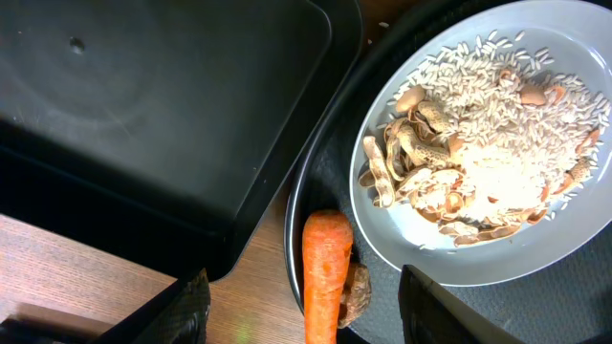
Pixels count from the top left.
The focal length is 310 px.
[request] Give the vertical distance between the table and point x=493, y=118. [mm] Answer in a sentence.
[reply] Relative to the table, the height of point x=493, y=118 is 20 millimeters.
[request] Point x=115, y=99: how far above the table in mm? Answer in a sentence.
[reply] Relative to the table, the height of point x=115, y=99 is 0 millimeters.
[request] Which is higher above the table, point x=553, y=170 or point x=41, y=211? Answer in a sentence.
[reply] Of point x=553, y=170 and point x=41, y=211, point x=41, y=211 is higher.
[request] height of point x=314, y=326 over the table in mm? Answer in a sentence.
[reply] Point x=314, y=326 is 40 millimeters above the table.
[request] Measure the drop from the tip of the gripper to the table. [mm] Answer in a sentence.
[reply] To bring its tips level with the table, the hand must descend 120 millimeters.
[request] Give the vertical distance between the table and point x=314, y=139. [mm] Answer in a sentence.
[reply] Point x=314, y=139 is 17 millimeters above the table.
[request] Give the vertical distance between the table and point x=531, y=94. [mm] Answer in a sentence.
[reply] Relative to the table, the height of point x=531, y=94 is 16 millimeters.
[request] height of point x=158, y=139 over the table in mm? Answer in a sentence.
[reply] Measured up from the table, point x=158, y=139 is at 0 millimeters.
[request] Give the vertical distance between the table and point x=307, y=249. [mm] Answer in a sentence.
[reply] Measured up from the table, point x=307, y=249 is at 31 millimeters.
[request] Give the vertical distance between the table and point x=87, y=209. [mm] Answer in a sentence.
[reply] Point x=87, y=209 is 25 millimeters above the table.
